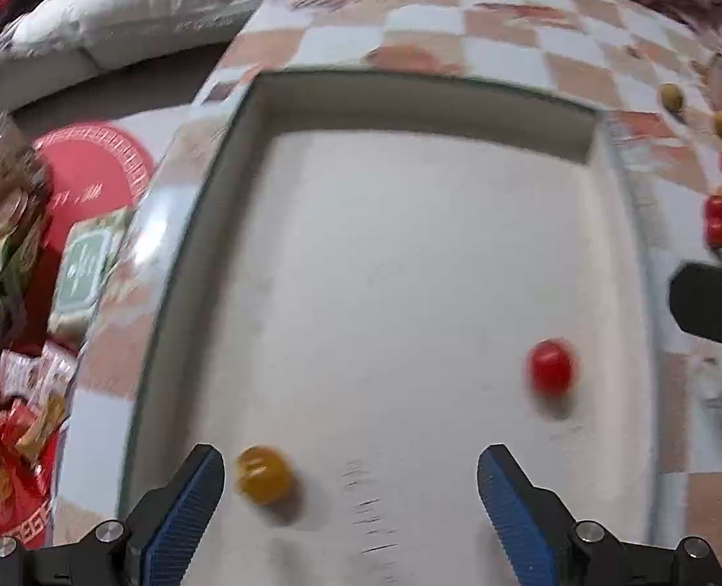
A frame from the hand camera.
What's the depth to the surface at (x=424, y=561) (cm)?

Looks like 13.1 cm.

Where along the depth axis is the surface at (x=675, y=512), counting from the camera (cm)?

Depth: 13.1 cm.

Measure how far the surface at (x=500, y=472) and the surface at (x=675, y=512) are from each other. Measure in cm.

They're about 13.9 cm apart.

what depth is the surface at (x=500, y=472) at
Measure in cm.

Approximately 9.3 cm.

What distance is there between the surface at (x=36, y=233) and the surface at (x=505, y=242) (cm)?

Approximately 48.1 cm.

